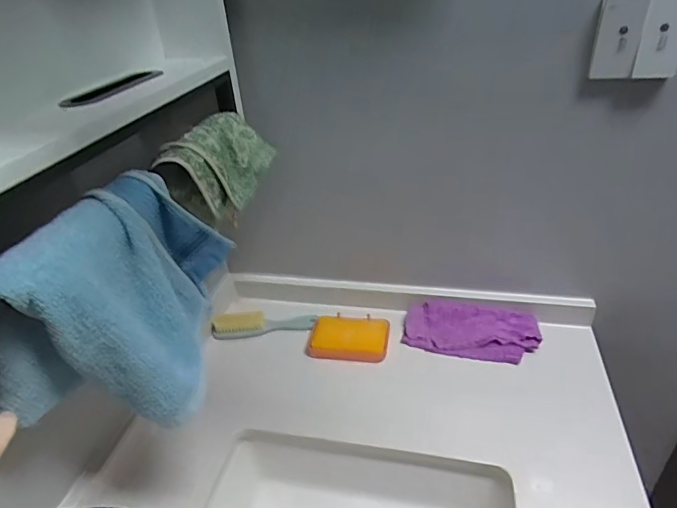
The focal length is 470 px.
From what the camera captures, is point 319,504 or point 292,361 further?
point 292,361

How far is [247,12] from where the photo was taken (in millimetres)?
536

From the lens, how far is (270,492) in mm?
605

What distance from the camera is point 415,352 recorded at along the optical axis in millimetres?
683

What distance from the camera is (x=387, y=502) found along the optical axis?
59.2 centimetres

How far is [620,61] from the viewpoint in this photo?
52.1cm

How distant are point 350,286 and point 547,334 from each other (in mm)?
304

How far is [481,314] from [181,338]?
449mm

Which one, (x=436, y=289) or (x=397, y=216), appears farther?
(x=397, y=216)

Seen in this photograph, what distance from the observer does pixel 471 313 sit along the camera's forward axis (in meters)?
0.703

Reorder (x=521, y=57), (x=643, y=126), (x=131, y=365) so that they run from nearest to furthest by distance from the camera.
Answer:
(x=131, y=365), (x=521, y=57), (x=643, y=126)

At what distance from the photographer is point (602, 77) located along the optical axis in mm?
533

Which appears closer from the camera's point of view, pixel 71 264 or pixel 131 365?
pixel 71 264

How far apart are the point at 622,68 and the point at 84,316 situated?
59.0 cm

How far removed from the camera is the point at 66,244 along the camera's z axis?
0.342m

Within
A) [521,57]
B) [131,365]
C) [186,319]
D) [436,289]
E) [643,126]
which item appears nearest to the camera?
[131,365]

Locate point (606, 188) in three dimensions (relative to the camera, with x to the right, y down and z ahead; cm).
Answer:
(38.6, -9.4, 68.1)

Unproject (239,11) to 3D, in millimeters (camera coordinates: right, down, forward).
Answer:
(-115, -281, 549)

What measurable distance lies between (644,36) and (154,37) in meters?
0.546

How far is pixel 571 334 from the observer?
2.282 feet

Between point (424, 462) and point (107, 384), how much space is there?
0.366m

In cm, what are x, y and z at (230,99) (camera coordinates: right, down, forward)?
(-13.9, -19.9, 60.9)

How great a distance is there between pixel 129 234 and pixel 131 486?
331 mm
